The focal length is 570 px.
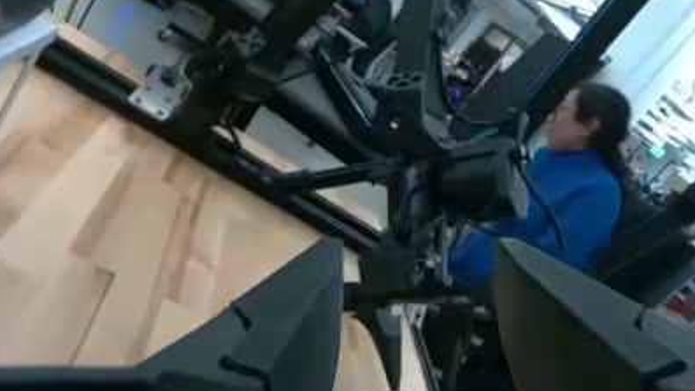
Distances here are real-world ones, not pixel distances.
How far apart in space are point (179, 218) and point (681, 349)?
0.465 metres

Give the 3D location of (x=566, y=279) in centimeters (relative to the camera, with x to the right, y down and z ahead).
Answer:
(3.3, 1.3, 8.5)

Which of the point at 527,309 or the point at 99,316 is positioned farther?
the point at 99,316

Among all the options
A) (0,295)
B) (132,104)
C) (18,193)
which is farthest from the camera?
(132,104)

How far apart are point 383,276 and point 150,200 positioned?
0.676ft

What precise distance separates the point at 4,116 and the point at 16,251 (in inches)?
4.90

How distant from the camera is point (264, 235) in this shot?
555 millimetres

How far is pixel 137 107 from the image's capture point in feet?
1.867

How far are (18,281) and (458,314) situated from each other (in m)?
0.335

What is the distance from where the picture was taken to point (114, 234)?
0.428m

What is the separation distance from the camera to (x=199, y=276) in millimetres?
455

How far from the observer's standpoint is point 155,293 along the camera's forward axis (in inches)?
16.27

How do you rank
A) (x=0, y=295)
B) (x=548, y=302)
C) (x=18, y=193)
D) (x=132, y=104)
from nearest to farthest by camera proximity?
(x=548, y=302)
(x=0, y=295)
(x=18, y=193)
(x=132, y=104)

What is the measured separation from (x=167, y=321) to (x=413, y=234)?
20.5 centimetres

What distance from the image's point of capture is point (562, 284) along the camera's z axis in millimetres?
83

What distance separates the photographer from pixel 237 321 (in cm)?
7.1

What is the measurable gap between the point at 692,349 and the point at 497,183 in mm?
421

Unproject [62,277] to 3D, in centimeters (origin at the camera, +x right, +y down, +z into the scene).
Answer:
(-18.3, 5.3, 37.2)

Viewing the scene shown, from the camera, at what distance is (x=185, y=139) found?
587mm

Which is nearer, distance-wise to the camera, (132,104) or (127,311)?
(127,311)

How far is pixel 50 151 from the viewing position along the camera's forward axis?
0.445m

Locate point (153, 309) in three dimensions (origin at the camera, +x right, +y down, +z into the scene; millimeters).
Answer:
(-134, 78, 402)
